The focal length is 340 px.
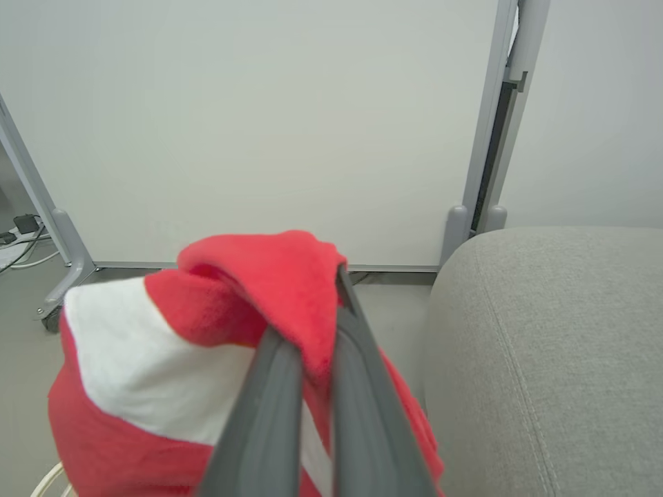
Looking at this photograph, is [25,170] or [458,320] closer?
[458,320]

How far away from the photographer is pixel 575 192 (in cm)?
68.2

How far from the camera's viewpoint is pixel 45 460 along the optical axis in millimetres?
540

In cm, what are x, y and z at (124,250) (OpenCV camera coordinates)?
(-54.1, 0.4, 85.8)

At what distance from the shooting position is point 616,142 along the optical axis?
0.615 m

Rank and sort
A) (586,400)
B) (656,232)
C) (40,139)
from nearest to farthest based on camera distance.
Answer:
(586,400)
(656,232)
(40,139)

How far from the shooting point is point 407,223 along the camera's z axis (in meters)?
0.757

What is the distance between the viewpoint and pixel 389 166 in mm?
681

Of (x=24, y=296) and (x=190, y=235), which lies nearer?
(x=190, y=235)

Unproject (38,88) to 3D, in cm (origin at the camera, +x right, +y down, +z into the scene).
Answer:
(-58.6, -32.1, 62.7)

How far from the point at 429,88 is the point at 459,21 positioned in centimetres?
10.7

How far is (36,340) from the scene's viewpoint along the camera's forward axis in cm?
76.5

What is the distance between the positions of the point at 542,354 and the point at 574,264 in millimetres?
136

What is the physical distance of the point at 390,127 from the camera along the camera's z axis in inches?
25.00

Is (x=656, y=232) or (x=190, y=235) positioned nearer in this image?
(x=656, y=232)

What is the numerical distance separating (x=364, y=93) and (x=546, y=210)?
45.2 cm

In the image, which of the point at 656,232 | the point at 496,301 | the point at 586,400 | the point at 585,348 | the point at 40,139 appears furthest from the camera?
the point at 40,139

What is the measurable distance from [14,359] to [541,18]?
1235 mm

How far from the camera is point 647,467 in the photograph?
20.4 cm

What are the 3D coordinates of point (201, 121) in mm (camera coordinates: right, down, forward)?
(-256, -250, 650)

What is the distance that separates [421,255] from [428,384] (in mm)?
381

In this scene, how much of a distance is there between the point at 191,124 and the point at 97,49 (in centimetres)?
20.4

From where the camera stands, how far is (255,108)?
63.0 cm
